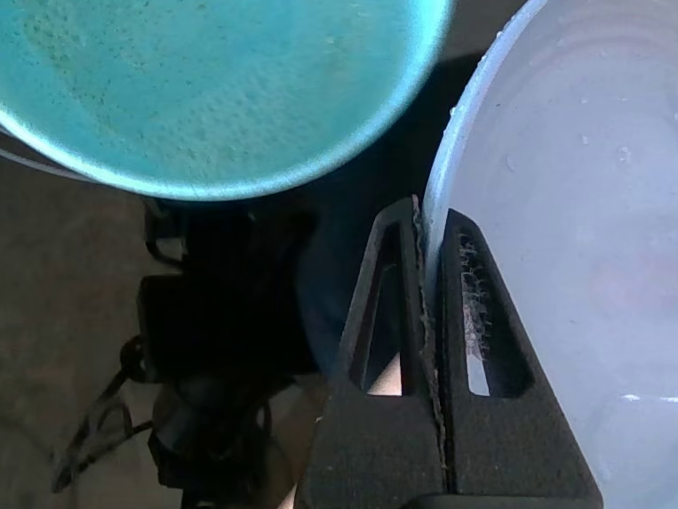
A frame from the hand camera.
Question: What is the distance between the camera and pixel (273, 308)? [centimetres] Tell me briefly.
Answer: Pixel (273, 308) is at a depth of 19.3 centimetres.

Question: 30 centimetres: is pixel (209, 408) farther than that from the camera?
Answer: no

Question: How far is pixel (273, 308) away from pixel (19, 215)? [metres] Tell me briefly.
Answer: Pixel (19, 215) lies at a distance from pixel (273, 308) of about 0.089 metres.

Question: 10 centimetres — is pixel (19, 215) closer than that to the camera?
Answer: no

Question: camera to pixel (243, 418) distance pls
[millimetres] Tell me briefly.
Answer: The estimated depth of pixel (243, 418) from the camera is 187 millimetres.

